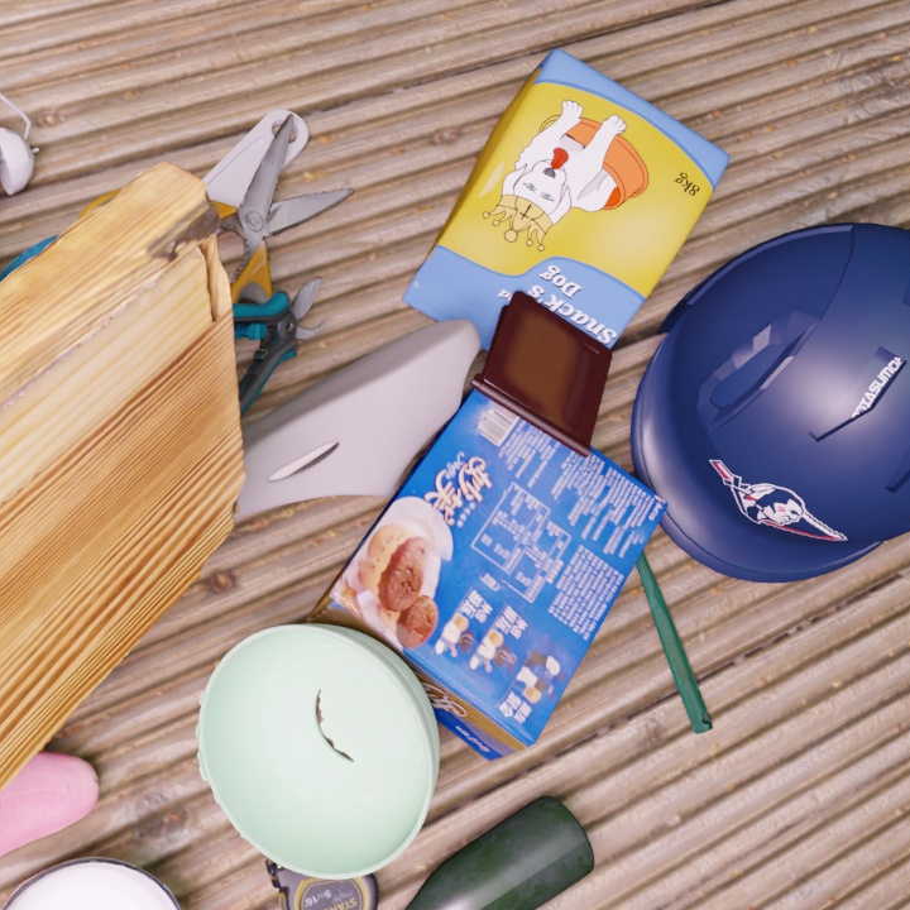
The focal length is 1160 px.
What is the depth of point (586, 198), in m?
0.806
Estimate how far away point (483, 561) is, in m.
0.730
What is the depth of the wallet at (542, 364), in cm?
79.7
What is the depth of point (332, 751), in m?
0.661
